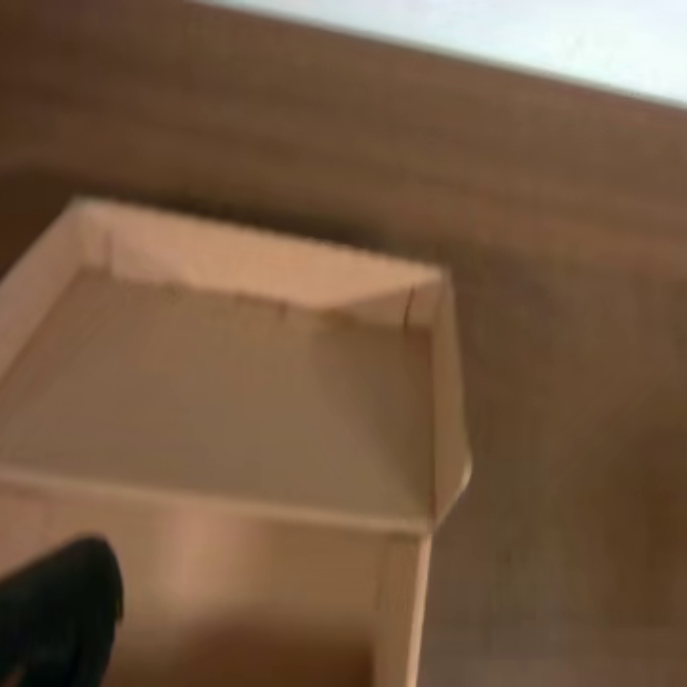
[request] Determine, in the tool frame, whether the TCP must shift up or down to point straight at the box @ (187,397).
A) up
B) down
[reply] B) down
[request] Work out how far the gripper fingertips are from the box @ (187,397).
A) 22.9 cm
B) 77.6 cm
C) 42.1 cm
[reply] A) 22.9 cm
